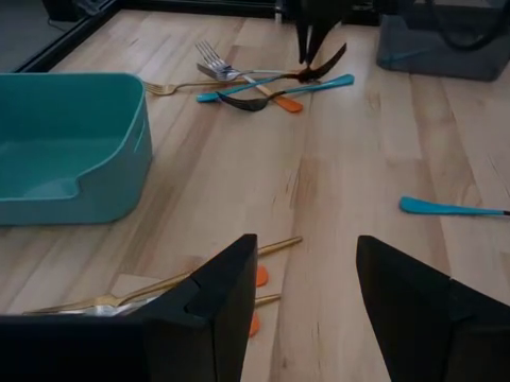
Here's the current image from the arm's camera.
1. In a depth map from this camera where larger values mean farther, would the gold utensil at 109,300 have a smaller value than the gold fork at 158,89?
Yes
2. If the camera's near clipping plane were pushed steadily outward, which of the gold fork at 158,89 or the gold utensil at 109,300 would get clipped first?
The gold utensil
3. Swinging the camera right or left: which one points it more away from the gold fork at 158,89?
Right
